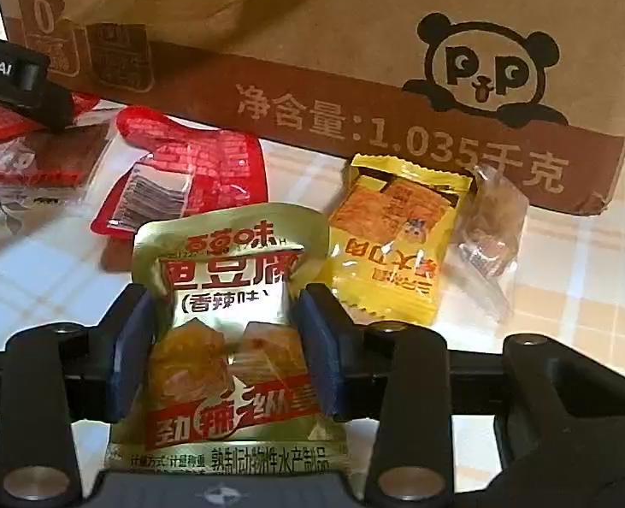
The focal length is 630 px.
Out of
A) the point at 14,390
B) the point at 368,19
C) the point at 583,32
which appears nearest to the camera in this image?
the point at 14,390

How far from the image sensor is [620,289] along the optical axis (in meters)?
0.19

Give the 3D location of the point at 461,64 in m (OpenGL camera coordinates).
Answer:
(0.049, 0.059, -0.197)

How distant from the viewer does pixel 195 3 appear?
0.22 m

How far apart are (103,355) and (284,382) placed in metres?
0.04

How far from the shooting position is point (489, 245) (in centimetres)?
19.3

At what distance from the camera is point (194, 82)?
250 millimetres

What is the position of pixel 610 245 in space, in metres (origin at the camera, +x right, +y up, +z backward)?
(0.103, -0.001, -0.204)

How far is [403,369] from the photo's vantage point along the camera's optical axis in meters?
0.09

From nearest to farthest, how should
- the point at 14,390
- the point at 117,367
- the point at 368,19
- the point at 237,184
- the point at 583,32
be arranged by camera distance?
the point at 14,390 → the point at 117,367 → the point at 583,32 → the point at 368,19 → the point at 237,184

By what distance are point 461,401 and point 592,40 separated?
0.428 feet

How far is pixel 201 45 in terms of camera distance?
236mm

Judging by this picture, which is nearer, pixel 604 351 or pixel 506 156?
pixel 604 351

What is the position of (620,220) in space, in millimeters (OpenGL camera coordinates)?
(112, 8, -213)

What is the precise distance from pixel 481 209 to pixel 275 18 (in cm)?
9.7

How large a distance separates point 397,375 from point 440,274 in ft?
0.36

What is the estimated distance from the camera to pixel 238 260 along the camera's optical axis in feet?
0.43

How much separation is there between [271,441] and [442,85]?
0.454 feet

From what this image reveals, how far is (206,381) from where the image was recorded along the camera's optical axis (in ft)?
0.38

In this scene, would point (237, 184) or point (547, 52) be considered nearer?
point (547, 52)

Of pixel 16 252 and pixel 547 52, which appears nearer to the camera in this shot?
pixel 547 52

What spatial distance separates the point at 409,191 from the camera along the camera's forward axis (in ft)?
0.69

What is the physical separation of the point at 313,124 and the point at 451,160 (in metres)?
0.05
